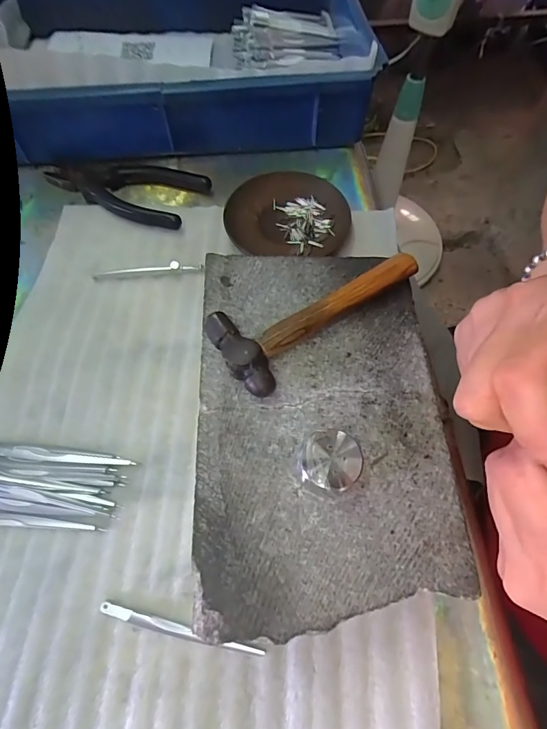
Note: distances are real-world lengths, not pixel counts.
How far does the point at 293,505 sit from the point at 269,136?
375mm

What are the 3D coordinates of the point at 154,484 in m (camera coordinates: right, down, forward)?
(-0.084, 0.084, 0.297)

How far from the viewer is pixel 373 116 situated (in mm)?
1343

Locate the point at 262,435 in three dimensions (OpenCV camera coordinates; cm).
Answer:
(-0.6, 4.3, 25.6)

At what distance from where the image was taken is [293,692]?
244 millimetres

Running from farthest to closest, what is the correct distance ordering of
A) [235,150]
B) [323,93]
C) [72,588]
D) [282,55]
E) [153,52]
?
[153,52] > [282,55] > [235,150] > [323,93] > [72,588]

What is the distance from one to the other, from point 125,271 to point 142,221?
6.2 centimetres

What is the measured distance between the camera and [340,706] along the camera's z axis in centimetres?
24.1

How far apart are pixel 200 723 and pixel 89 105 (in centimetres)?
48.8

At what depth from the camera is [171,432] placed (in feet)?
1.03

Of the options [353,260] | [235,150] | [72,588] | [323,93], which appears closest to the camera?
[72,588]

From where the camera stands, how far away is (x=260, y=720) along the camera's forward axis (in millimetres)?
238

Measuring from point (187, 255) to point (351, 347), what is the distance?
0.634 ft

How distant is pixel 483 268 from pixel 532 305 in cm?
107.6

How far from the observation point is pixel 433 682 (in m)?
0.25

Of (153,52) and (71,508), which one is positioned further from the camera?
(153,52)

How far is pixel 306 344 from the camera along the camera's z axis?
0.28 meters

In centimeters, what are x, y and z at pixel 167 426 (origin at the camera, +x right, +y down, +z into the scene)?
(-7.9, 4.6, 31.7)

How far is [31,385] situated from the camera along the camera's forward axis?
0.33 m

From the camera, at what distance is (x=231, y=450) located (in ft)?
0.83

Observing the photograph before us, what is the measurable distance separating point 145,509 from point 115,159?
367 millimetres

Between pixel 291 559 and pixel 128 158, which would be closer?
pixel 291 559

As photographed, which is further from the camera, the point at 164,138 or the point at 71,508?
the point at 164,138
